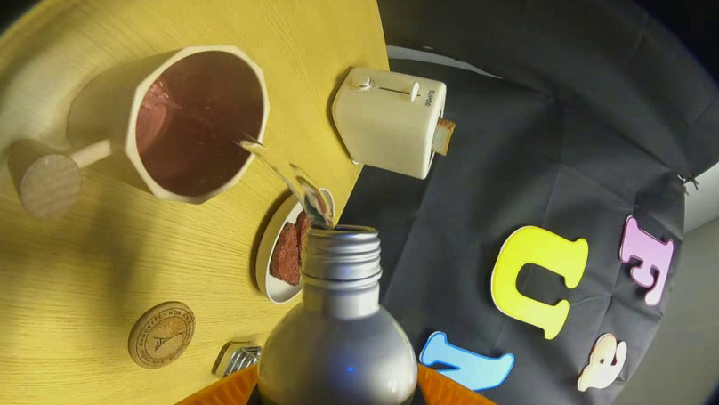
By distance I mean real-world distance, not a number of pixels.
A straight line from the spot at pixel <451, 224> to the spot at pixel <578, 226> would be 45 centimetres long.
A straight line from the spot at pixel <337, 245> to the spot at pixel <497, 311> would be 76 centimetres long.
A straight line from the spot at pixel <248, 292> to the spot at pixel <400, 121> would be 35 centimetres long.
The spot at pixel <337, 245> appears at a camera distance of 9 centimetres.
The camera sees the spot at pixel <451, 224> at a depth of 75 centimetres.
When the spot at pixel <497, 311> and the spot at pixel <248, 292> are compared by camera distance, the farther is the spot at pixel <497, 311>.
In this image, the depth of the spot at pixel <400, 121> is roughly 40 centimetres.
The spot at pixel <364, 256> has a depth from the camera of 9 centimetres.
